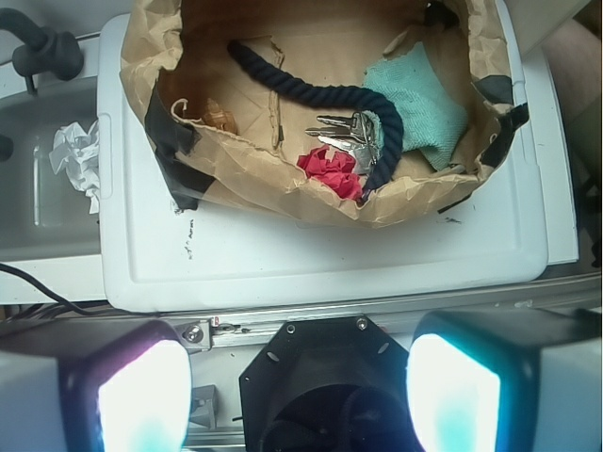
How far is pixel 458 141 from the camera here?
25.9cm

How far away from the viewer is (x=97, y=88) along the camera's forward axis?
29.7 cm

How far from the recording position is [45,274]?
30.5 cm

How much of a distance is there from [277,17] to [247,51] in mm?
47

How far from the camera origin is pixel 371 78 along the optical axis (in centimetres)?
28.0

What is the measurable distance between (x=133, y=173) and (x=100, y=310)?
0.139m

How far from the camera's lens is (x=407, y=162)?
27.2cm

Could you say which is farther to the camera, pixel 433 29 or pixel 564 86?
pixel 564 86

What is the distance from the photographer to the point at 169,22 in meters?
0.183

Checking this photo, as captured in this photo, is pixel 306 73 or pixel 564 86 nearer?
pixel 306 73

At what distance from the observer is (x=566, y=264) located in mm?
279

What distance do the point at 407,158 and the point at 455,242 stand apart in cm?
8.8

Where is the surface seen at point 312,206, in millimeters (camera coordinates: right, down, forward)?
(13, -12, 162)

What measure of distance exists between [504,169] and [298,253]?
21.0 cm

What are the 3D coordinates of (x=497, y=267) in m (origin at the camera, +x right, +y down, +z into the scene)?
(0.193, 0.034, 0.275)

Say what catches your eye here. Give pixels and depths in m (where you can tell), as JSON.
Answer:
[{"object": "rope", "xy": [312, 91]}, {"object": "keys", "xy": [351, 133], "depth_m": 0.282}]

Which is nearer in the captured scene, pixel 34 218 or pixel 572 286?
pixel 572 286

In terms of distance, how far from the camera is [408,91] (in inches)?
10.49
